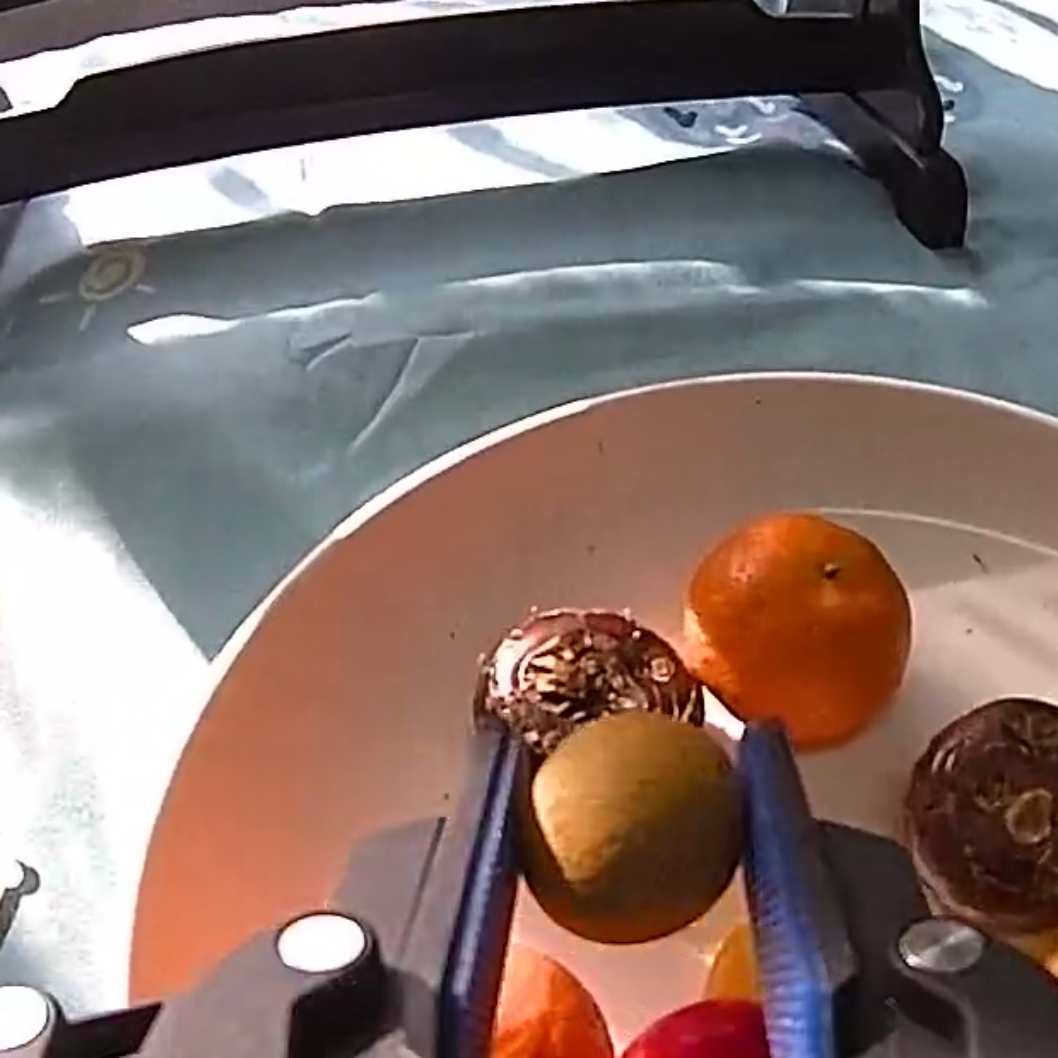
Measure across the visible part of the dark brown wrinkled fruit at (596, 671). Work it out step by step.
True span ≈ 3.8 cm
Edges: (478, 699), (676, 653)
Span in the image = sqrt((676 - 478)^2 + (699 - 653)^2) = 203 px
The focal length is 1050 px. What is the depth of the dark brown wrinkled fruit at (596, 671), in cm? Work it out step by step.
Depth = focal length * true span / span in the image = 1050 * 3.8 / 203 = 19.7 cm
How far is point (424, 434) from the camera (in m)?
0.27
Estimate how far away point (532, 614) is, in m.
0.22
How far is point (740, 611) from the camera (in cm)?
19.0
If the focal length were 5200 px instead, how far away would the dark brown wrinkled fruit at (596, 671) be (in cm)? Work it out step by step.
Depth = focal length * true span / span in the image = 5200 * 3.8 / 203 = 97.3 cm
